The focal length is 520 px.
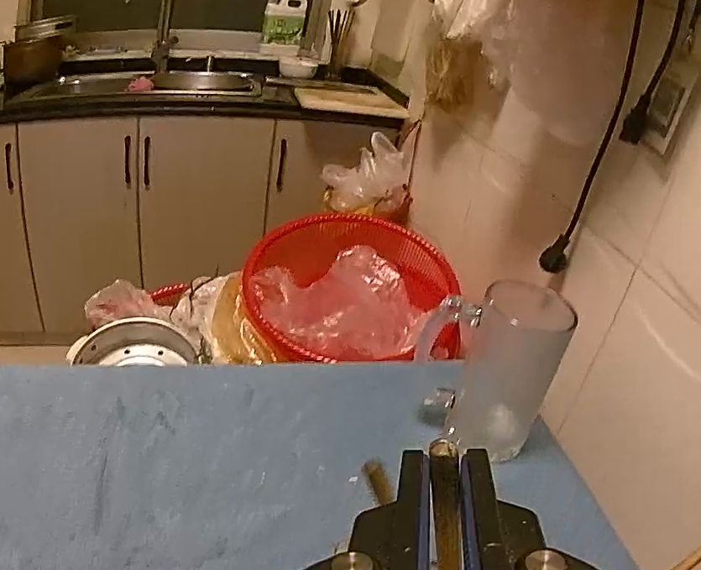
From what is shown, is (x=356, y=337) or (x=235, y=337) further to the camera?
(x=235, y=337)

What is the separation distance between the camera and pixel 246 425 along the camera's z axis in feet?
1.430

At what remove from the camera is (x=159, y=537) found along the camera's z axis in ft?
1.064

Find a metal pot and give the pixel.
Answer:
(134, 345)

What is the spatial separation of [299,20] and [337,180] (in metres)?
0.834

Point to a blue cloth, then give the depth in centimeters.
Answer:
(59, 496), 33.4 centimeters

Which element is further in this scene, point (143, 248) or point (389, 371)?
point (143, 248)

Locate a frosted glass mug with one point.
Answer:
[508, 379]

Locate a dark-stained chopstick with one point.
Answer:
(447, 563)

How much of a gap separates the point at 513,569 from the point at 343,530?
0.318m

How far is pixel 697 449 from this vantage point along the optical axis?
39.7 cm

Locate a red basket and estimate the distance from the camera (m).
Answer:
(353,295), 0.725 m

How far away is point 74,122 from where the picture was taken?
117.3cm

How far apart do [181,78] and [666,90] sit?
1.363 m

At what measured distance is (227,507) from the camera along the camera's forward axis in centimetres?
35.9

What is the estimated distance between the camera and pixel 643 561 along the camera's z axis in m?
0.439

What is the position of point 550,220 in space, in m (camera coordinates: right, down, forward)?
(0.276, -0.094, 0.680)

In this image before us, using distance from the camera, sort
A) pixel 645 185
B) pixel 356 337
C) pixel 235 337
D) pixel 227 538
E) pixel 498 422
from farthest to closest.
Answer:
pixel 235 337
pixel 356 337
pixel 645 185
pixel 498 422
pixel 227 538

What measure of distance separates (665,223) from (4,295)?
1699mm

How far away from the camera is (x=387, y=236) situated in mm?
895

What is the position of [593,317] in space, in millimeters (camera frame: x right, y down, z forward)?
(295, 37, 580)

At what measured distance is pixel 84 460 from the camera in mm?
369
